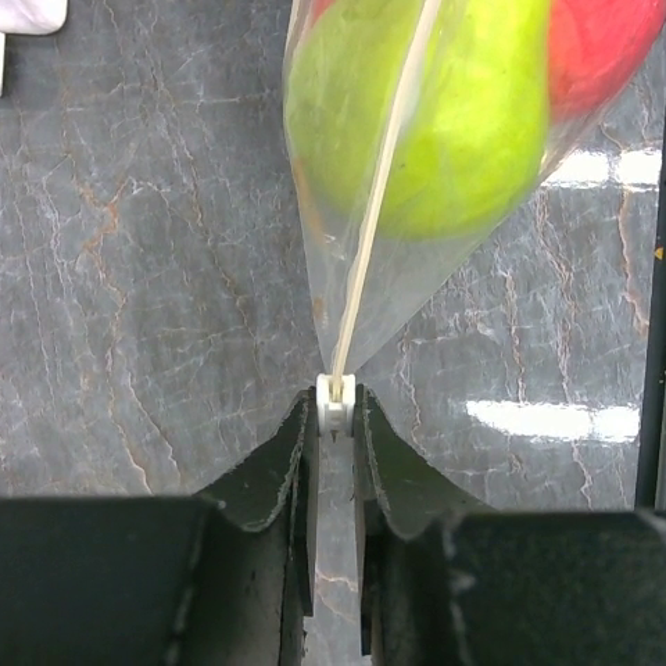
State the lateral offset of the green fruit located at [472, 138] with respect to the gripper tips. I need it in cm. It comes to 3.2 centimetres right.
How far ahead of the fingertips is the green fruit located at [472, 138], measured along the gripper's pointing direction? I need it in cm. Looks like 3.5 centimetres.
